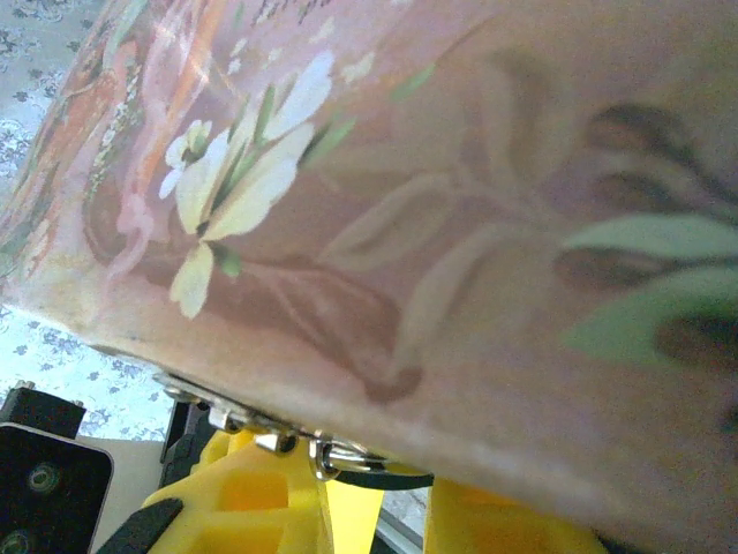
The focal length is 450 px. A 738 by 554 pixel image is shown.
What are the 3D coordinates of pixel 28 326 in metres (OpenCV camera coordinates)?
(-0.416, 0.059, 0.541)

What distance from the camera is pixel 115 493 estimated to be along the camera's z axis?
15.4cm

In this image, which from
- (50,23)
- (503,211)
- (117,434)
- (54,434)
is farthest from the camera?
(117,434)

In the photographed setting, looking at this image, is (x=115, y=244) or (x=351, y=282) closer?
(x=351, y=282)

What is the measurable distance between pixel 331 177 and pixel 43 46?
632mm

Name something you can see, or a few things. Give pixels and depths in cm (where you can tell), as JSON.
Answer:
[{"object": "small ring", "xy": [316, 461]}, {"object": "floral box", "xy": [461, 231], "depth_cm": 6.6}]

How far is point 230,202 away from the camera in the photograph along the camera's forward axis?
0.094m

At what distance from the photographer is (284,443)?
7.8 cm

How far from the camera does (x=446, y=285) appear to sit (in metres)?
0.064

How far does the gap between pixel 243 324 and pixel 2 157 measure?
1.984 feet

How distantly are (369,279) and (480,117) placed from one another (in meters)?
0.031

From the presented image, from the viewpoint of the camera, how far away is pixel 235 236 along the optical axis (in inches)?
3.50

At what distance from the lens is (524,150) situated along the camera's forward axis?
0.216 feet

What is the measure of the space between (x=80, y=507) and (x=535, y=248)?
0.517 feet

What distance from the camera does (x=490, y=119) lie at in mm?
69

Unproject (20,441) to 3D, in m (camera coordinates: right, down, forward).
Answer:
(-0.104, 0.049, 0.132)

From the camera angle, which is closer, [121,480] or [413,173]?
[413,173]

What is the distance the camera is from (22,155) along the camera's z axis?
52.0 cm
